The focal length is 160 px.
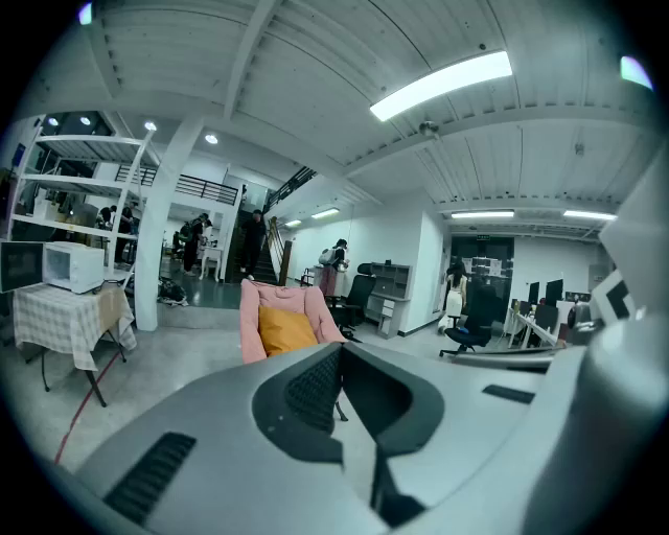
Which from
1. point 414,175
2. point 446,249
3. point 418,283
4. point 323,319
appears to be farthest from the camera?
point 446,249

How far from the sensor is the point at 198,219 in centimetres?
287.7

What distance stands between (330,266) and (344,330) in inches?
58.07

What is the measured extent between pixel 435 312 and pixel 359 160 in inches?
159.71

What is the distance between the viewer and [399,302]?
258.6 cm

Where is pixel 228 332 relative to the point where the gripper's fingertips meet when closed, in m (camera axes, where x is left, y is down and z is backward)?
(1.396, 0.805, -1.617)

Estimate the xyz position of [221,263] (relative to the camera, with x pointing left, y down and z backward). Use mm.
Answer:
(2620, -61, -3152)

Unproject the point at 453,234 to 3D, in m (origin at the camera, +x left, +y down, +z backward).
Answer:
(-3.595, -0.982, -4.166)

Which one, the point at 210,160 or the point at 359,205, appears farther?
the point at 210,160

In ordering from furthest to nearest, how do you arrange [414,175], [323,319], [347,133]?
[414,175]
[347,133]
[323,319]

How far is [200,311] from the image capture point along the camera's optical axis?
5.084 feet

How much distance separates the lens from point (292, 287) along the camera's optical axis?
1229 mm

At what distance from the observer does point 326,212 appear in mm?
4052

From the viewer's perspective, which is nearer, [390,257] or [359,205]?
[390,257]

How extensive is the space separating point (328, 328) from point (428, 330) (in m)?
3.13

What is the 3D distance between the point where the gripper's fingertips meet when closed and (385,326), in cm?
276.5

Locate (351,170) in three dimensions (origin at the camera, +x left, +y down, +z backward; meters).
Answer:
(-0.263, -1.601, -2.400)

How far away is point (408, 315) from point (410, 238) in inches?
55.79

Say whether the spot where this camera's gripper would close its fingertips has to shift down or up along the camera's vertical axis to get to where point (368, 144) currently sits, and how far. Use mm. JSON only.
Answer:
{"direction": "up", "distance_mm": 1825}

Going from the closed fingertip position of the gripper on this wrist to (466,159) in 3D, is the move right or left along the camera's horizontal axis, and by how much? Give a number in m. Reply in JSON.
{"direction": "right", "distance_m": 1.877}

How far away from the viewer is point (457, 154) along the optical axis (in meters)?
1.60

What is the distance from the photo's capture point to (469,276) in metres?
3.88

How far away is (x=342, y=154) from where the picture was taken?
223.9cm

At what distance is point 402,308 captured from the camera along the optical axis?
105.28 inches

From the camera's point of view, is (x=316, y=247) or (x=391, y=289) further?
(x=316, y=247)

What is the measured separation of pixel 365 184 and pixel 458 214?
6.297ft

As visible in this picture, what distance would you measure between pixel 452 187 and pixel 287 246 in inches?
152.40
